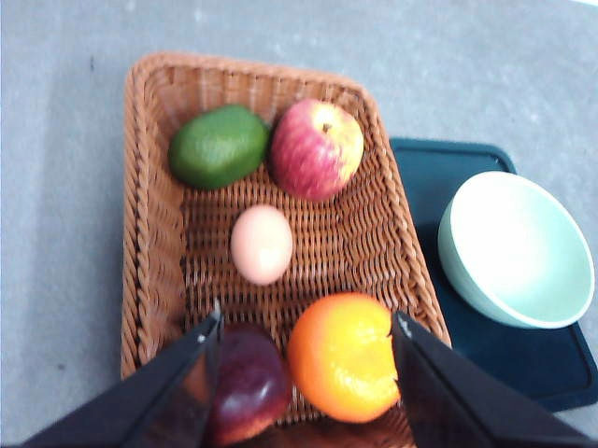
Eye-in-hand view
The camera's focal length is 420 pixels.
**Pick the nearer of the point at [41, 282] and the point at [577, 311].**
The point at [41, 282].

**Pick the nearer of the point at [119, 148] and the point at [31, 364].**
The point at [31, 364].

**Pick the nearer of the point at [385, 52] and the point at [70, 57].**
The point at [70, 57].

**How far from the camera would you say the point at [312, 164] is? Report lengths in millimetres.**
About 308 mm.

